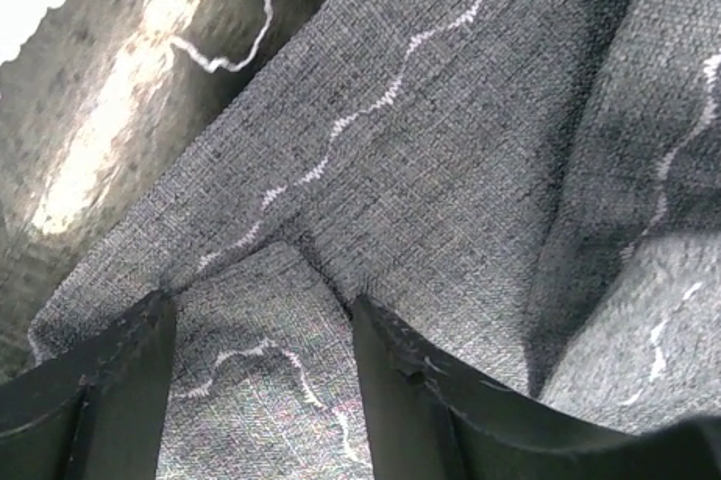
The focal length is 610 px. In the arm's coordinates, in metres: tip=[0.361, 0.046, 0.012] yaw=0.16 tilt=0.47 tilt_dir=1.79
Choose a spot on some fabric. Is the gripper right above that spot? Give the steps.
Fabric: pixel (511, 141)
Going straight down, the gripper lands at: (267, 307)
Offset right in the picture ≈ 0.052 m
Offset up in the picture ≈ 0.043 m
Picture right, in the arm's axes = (cos(yaw), sin(yaw)) = (cos(0.16), sin(0.16)) = (0.987, 0.159)
Picture up, in the arm's axes = (-sin(yaw), cos(yaw)) = (-0.159, 0.987)
Move = offset right × picture right + offset up × picture up = 0.052 × (0.987, 0.159) + 0.043 × (-0.159, 0.987) = (0.044, 0.051) m
New position = tip + move = (0.361, 0.046) + (0.044, 0.051) = (0.405, 0.097) m
Distance to move = √(0.044² + 0.051²) = 0.067 m
Lined up (within 0.02 m)? 0.067 ≥ 0.02, so no
